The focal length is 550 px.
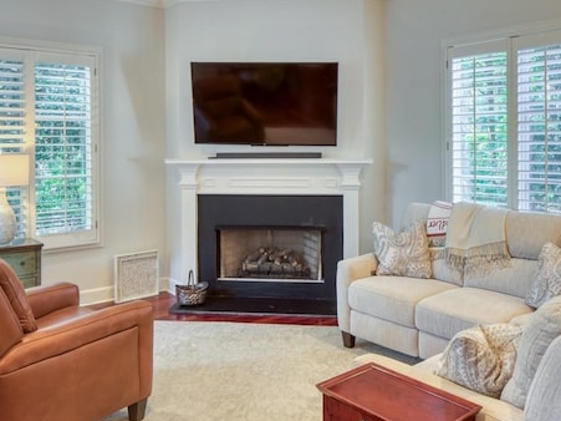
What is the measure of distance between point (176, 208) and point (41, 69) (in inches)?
66.8

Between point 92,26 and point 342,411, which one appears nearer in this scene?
point 342,411

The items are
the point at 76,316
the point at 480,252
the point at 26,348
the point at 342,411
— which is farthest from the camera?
the point at 480,252

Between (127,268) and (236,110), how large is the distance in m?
1.84

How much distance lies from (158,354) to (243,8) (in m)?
3.16

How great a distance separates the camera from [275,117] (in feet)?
16.5

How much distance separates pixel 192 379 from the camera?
341 centimetres

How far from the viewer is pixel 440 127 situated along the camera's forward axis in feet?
15.5

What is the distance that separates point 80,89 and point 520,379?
439 centimetres

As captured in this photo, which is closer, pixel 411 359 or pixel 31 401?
pixel 31 401

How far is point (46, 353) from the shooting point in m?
2.34

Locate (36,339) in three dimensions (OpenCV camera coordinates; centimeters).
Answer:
(-104, 55, 233)

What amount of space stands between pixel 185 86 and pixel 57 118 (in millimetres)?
1185

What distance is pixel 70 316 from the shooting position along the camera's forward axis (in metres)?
2.87

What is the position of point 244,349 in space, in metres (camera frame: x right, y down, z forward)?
(-0.26, 1.00, 3.93)

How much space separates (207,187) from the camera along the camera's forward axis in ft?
16.9

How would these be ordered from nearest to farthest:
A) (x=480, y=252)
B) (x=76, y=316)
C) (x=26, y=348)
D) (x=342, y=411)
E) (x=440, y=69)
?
(x=342, y=411), (x=26, y=348), (x=76, y=316), (x=480, y=252), (x=440, y=69)

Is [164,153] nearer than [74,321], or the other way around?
[74,321]

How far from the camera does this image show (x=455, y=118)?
15.2ft

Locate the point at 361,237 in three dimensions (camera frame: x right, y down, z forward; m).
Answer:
(0.74, 0.25, 5.03)

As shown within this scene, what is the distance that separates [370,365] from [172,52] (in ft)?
13.4

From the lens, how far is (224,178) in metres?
5.12

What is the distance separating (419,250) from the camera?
3.99 m
